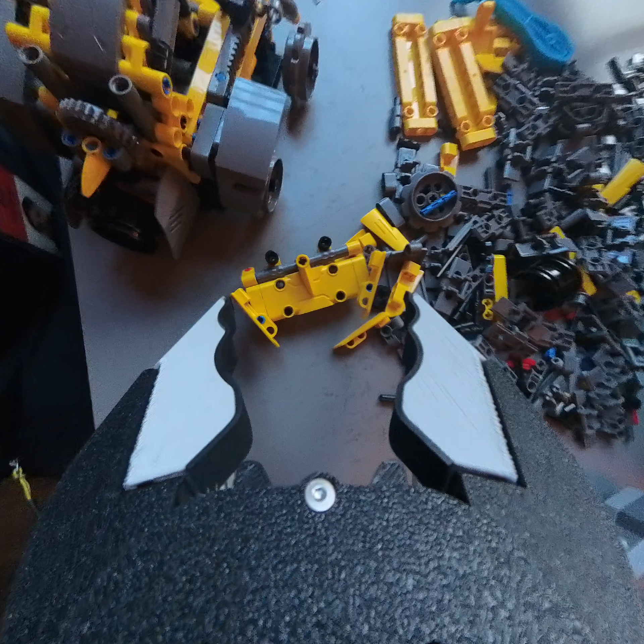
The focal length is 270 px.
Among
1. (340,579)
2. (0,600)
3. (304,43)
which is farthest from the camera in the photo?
(0,600)

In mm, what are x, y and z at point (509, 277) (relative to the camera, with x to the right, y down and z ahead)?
(129, -31, 186)

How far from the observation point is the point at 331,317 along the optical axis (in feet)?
0.584

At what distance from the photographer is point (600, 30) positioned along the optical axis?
0.219 m

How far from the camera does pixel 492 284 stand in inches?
7.13

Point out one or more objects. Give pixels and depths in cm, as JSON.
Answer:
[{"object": "model", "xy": [157, 104], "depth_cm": 11.1}, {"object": "yellow sub-assembly", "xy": [313, 285], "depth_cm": 15.8}]

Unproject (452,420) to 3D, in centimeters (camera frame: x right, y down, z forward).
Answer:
(3.4, 2.6, 7.1)

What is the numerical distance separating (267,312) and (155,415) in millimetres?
93

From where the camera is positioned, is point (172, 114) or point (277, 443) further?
point (277, 443)

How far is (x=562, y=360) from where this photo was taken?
0.178 meters

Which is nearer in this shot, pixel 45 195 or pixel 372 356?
pixel 372 356

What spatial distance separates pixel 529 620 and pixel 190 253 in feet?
0.646

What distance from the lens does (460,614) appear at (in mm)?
38

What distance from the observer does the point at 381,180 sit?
0.624 ft

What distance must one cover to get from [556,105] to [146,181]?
275 millimetres

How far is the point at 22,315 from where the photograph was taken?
215mm

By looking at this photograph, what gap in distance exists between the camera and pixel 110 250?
17.0cm

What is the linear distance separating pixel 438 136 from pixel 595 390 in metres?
0.204
